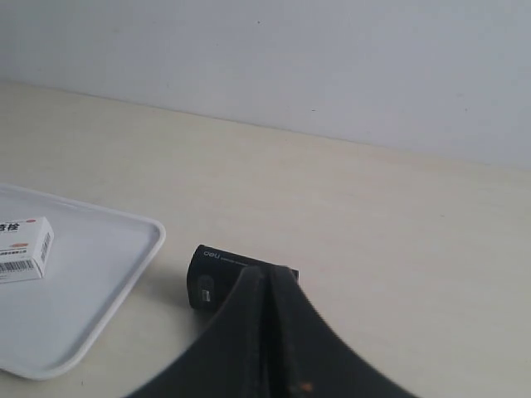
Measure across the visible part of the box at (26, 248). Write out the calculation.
Real size: about 6.3 cm
Edges: (26, 219), (26, 279)
Size in the image = 279 - 219 = 60 px
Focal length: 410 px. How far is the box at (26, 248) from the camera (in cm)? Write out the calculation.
Depth = focal length * real size / size in the image = 410 * 6.3 / 60 = 43.0 cm
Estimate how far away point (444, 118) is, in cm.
57.5
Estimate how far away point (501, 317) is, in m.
0.394
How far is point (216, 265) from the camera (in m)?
0.345
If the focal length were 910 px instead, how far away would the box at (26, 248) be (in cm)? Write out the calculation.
Depth = focal length * real size / size in the image = 910 * 6.3 / 60 = 95.5 cm
